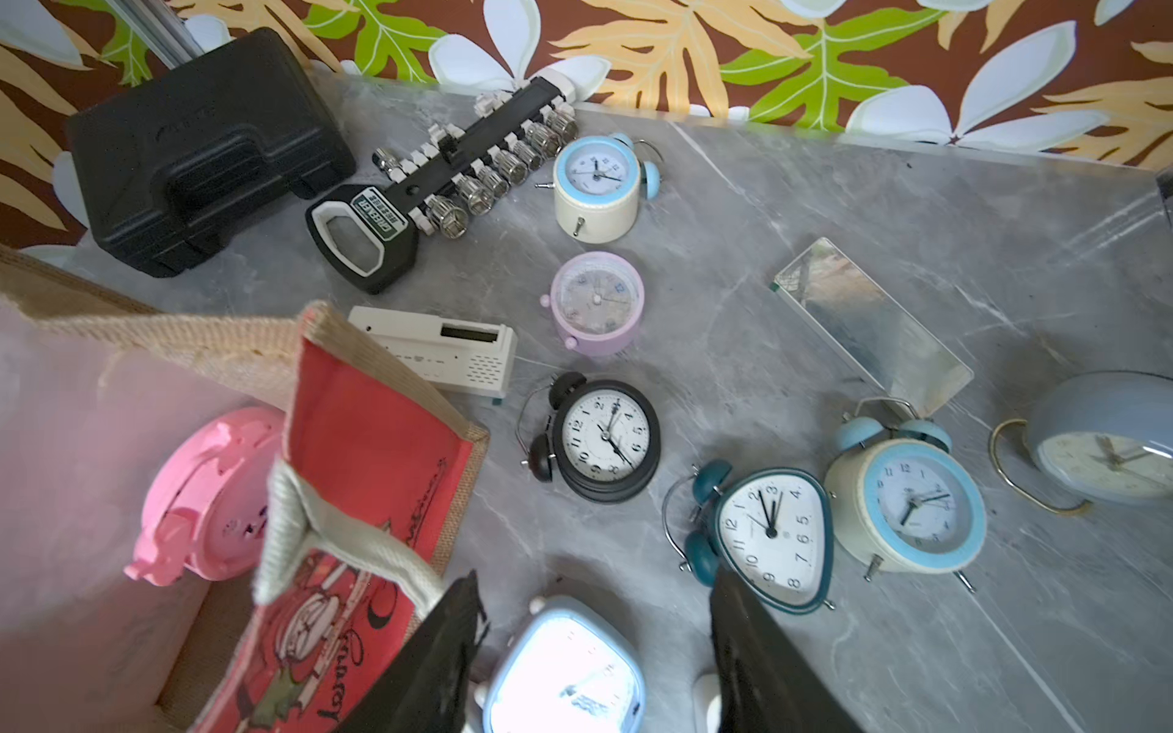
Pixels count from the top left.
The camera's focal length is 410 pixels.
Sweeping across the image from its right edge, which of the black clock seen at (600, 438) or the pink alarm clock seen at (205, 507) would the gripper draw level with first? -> the black clock
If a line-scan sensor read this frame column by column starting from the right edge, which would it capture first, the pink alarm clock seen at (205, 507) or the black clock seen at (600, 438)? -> the black clock
